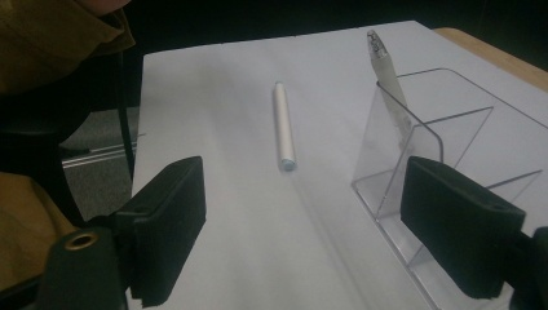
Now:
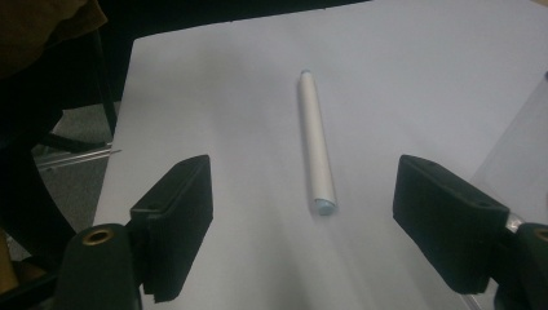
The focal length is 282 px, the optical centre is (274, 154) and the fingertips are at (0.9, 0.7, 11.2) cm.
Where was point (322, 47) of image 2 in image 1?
[291, 65]
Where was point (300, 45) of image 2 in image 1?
[275, 64]
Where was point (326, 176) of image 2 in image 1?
[289, 146]
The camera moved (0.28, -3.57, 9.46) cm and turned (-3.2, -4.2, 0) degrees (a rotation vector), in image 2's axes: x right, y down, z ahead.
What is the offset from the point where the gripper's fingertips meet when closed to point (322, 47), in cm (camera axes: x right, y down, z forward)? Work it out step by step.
In image 1: (291, 65)
Lens distortion: small, but the point shifts too little to triangulate reliably
Estimated depth ≈ 31.1 cm
Right of the camera ≈ 5.4 cm
Down from the camera ≈ -12.0 cm
From the fingertips = (right, down, depth) − fingertips = (5.4, -12.0, 31.1) − (0.9, 0.7, 11.2) = (4.5, -12.7, 19.9) cm
Between the fingers? no
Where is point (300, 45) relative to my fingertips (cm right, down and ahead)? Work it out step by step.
In image 1: (275, 64)
Lens distortion: small
Corrected for the turn = (275, 64) rotated by (3.2, 4.2, 0) degrees = (296, 46)
Shift in x = 296 − 300 = -4 px, too small to triangulate
Estimated depth ≈ 31.7 cm
Right of the camera = (x − centre x) × depth / focal length = (300 − 274) × 31.7 / 282 = 2.9 cm
Down from the camera = (y − centre y) × depth / focal length = (45 − 154) × 31.7 / 282 = -12.3 cm
From the fingertips = (right, down, depth) − fingertips = (2.9, -12.3, 31.7) − (0.9, 0.7, 11.2) = (2.0, -13.0, 20.5) cm
Between the fingers? no
